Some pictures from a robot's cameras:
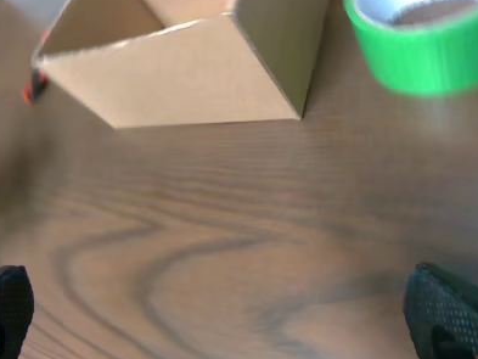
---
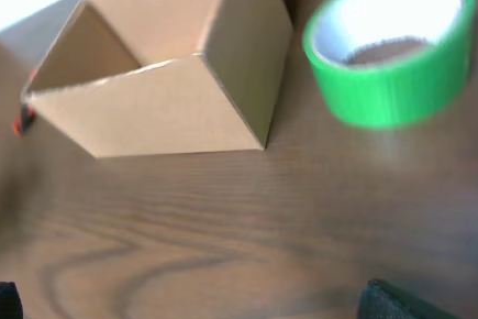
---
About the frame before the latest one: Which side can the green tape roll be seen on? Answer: right
